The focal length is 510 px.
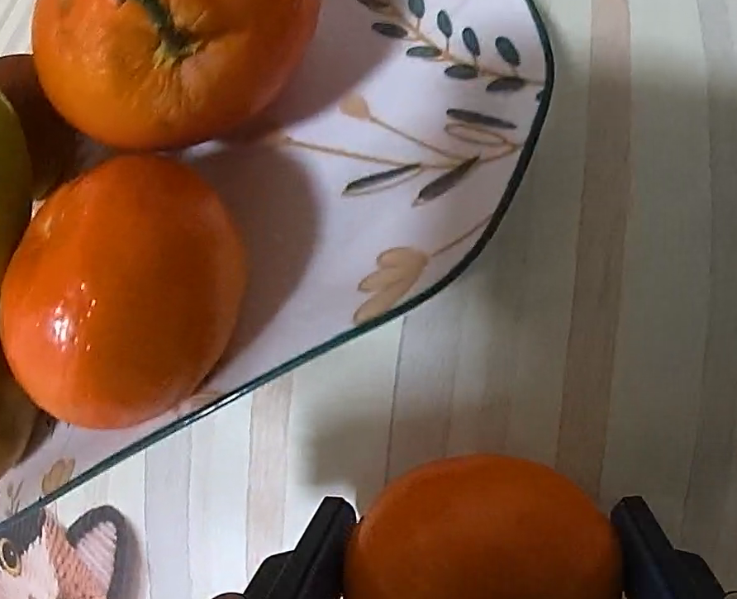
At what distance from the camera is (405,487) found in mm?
98

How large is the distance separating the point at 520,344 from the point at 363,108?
0.08m

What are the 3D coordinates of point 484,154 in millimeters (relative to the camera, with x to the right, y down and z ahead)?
(31, -42, 137)

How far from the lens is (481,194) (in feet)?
0.44

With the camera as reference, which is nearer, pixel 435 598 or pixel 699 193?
pixel 435 598

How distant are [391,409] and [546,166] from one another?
8.2cm

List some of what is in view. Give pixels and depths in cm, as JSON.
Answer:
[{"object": "patterned plate", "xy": [420, 84], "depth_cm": 14.3}]

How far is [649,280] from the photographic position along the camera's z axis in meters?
0.13

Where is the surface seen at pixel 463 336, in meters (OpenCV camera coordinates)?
(0.025, 0.010, 0.134)

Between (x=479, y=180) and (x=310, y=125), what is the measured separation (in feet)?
0.17

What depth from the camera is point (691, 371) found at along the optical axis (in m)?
0.12

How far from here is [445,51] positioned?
143 millimetres

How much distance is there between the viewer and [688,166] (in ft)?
0.42

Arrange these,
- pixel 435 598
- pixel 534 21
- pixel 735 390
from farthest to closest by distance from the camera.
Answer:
pixel 534 21, pixel 735 390, pixel 435 598

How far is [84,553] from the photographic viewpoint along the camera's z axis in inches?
5.87

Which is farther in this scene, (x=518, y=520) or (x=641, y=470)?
(x=641, y=470)

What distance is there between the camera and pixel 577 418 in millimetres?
124
